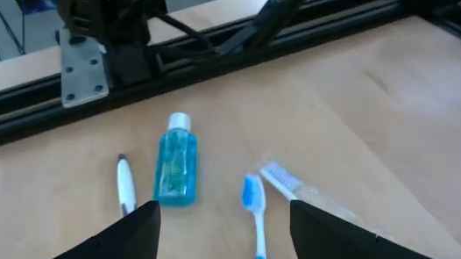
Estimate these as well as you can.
Compared to 1cm, is the small blue bottle wider? -> yes
How far away does the small blue bottle sit from the point where this was shot? (in centimetres) Leave out the unit. -> 23.7
